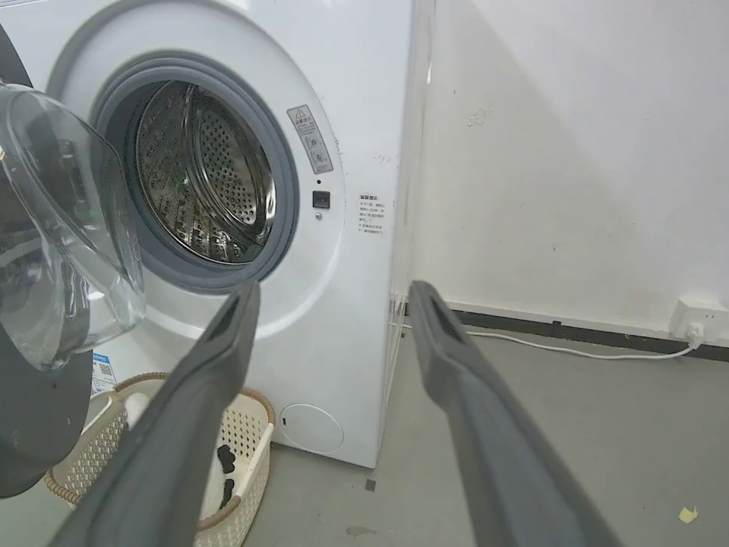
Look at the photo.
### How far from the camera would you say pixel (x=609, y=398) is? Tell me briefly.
It's 85.7 centimetres away.

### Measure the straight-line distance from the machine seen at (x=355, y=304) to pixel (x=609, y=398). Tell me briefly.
About 69.0 centimetres, straight-line.

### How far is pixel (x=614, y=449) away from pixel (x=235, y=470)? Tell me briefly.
Close to 69.2 centimetres.

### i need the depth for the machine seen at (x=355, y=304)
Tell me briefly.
49.6 centimetres from the camera.

